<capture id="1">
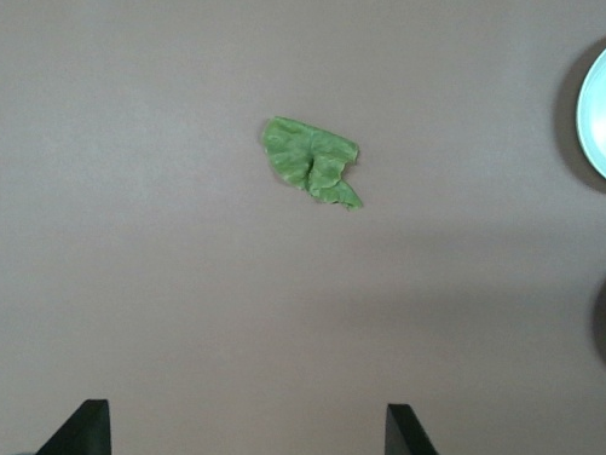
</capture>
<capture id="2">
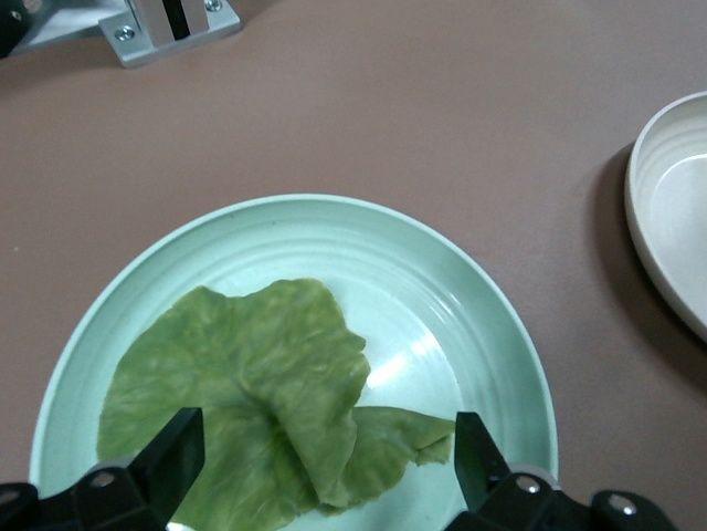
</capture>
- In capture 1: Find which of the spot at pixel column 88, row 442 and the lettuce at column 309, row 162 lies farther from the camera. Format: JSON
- {"result": "lettuce at column 309, row 162"}
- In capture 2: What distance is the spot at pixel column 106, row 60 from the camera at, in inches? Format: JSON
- {"result_in": 10.3}
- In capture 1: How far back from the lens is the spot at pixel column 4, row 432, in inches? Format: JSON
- {"result_in": 24.0}
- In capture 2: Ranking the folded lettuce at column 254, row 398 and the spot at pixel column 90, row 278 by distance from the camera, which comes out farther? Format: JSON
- {"result": "spot at pixel column 90, row 278"}
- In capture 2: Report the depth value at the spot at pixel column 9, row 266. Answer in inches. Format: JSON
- {"result_in": 8.2}
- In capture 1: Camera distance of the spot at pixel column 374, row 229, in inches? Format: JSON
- {"result_in": 23.6}
